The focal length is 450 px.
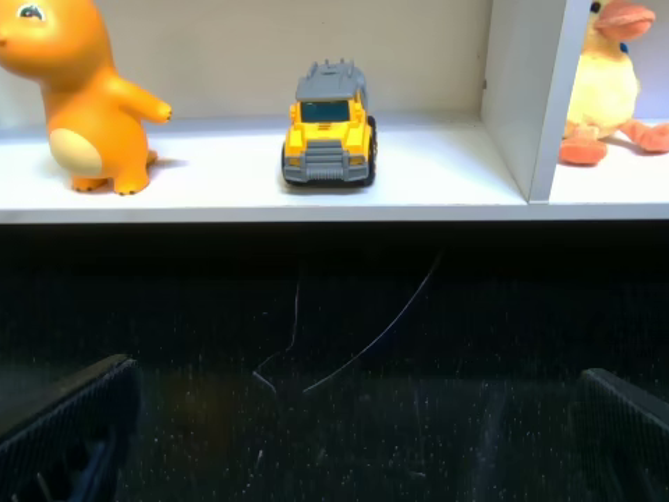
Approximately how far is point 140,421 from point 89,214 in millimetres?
149

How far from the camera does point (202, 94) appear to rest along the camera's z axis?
468 millimetres

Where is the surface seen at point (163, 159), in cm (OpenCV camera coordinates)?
(-14.7, -7.9, 38.8)

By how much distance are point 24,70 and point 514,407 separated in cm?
35.1

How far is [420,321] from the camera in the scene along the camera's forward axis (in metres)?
0.334

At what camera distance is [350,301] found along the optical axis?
1.172ft

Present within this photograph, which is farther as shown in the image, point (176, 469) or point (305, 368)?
point (305, 368)

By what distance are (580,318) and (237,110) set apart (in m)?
0.373

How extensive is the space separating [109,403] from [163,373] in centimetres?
23.8

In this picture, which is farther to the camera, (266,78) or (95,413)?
(266,78)

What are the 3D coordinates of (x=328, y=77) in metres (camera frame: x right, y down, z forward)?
(-0.004, -0.114, 0.296)

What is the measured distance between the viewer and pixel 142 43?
44.6 cm

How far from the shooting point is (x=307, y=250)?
42.3 cm

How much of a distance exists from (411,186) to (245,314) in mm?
159

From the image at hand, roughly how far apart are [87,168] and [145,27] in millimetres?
203

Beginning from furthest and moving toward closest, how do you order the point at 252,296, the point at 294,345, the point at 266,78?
the point at 266,78
the point at 252,296
the point at 294,345

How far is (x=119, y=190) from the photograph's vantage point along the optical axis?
0.333 meters

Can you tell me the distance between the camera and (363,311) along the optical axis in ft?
1.137

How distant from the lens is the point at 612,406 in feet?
0.281

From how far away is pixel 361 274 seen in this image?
15.23 inches

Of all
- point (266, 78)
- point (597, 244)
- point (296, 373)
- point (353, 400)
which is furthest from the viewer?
point (266, 78)

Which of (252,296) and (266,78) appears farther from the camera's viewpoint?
(266,78)

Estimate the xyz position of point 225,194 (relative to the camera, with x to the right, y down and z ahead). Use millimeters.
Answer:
(-78, -40, 322)
